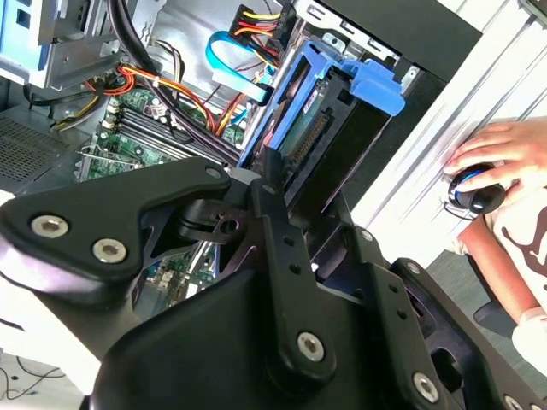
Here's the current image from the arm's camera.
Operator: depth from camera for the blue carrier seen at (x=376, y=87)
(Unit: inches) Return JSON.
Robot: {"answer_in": 4.3}
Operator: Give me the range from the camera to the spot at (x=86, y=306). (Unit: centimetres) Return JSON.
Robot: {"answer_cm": 6.4}
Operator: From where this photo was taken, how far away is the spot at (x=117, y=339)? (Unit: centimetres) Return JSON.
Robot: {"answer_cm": 6.2}
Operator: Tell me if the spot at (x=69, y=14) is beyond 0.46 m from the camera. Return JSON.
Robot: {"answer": false}
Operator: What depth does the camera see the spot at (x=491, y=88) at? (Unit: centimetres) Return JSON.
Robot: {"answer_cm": 40.7}
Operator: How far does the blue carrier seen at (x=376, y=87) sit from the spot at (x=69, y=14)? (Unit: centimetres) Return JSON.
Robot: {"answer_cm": 23.4}
